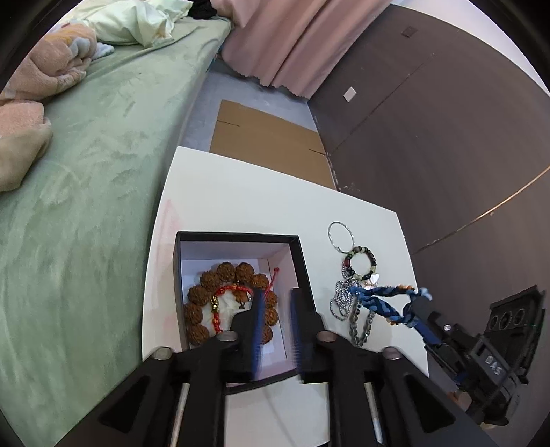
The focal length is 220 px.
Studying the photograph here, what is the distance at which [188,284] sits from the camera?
0.175 m

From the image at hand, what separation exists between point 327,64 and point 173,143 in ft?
4.751

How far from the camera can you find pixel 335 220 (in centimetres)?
31.6

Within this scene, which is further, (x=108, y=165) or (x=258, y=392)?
(x=108, y=165)

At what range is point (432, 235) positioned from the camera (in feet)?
2.000

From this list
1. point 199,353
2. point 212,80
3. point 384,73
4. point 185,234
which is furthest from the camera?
point 212,80

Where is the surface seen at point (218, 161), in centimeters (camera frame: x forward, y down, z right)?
(26.4, -8.1, -7.2)

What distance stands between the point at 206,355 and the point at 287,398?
166 mm

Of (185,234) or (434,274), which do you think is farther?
(434,274)

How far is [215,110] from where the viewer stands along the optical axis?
1.017m

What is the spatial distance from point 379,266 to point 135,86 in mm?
529

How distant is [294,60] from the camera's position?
115.1cm

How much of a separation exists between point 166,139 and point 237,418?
0.340 metres

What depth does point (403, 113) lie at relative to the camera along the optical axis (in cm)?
76.0

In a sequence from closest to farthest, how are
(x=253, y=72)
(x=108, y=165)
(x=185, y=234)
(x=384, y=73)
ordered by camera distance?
(x=185, y=234) < (x=108, y=165) < (x=384, y=73) < (x=253, y=72)

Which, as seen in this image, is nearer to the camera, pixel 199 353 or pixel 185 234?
pixel 199 353

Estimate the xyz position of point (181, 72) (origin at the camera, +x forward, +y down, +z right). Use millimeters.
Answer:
(346, -331, -199)

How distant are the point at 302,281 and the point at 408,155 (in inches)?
33.11

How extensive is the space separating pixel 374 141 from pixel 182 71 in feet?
2.913

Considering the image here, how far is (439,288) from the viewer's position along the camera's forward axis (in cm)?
54.5

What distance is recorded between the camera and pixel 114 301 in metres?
0.138

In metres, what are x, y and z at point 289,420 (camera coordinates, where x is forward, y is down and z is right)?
(0.146, 0.195, 0.014)

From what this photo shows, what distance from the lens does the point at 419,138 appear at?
0.687 meters
